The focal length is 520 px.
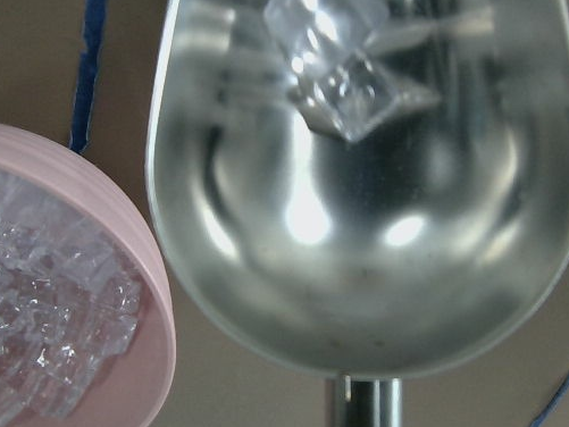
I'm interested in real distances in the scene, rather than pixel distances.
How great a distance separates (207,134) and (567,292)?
0.331 m

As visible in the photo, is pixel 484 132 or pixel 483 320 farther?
pixel 484 132

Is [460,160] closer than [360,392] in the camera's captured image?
No

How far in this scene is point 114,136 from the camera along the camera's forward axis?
11.73 inches

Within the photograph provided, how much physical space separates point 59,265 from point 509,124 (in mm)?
216

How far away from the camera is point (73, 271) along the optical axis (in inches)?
10.55

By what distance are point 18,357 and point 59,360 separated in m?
0.022

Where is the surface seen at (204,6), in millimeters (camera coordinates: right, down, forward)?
(-24, -62, 157)

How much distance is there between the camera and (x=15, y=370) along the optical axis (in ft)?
1.009

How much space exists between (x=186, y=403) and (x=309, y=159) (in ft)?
1.011

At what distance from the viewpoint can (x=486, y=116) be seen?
6.06 inches

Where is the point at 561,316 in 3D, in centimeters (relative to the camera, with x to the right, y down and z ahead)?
(20.9, 7.8, 38.6)

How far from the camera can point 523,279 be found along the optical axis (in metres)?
0.132

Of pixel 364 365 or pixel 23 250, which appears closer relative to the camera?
pixel 364 365

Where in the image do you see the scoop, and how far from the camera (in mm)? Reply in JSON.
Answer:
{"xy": [369, 225], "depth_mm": 147}

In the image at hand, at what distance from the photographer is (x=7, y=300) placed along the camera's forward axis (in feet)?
0.933

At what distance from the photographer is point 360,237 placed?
14.4cm

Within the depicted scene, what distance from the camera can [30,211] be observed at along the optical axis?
22.4 centimetres
